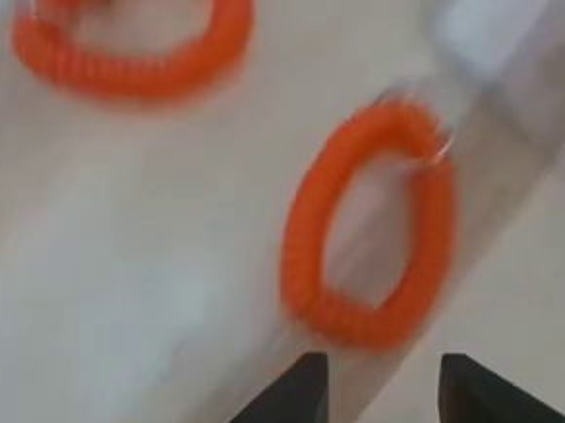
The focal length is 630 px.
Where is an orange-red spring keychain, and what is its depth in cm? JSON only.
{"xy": [393, 126], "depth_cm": 15.8}
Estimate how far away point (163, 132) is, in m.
0.153
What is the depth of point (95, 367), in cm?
14.1
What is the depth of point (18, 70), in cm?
15.0
